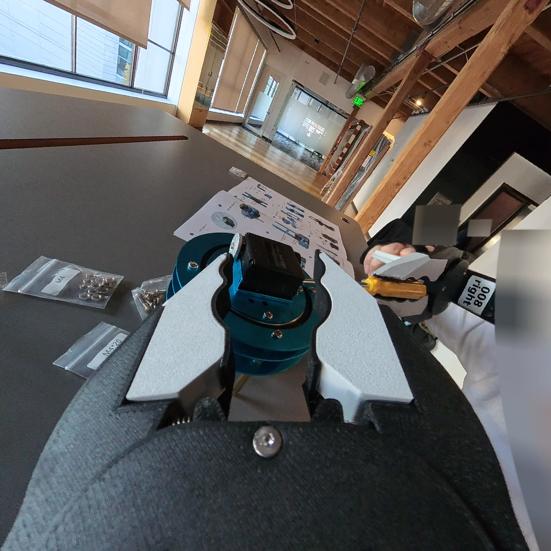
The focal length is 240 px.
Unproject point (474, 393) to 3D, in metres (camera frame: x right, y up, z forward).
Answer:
(0.265, -0.158, 0.318)

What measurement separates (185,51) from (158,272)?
6.751 m

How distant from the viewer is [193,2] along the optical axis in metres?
4.534

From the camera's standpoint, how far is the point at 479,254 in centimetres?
311.3

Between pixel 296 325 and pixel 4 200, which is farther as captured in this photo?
pixel 4 200

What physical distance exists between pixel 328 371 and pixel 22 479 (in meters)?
0.153

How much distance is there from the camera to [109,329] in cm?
17.5

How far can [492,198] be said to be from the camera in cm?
431.3

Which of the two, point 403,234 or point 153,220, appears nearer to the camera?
point 153,220

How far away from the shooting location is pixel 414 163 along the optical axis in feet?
7.552

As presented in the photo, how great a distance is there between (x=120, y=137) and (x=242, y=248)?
46.5cm

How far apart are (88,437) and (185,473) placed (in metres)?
0.027

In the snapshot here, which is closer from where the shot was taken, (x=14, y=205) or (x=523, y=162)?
(x=14, y=205)

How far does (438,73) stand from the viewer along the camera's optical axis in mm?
4352

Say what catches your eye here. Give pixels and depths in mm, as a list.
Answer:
- black servo (267, 268): 151 mm
- screwdriver (399, 291): 219 mm
- dark table (83, 206): 263 mm

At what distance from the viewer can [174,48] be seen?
4888 mm

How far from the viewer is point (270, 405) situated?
0.192 meters

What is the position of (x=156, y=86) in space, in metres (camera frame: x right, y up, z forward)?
(-2.498, 3.944, 4.984)
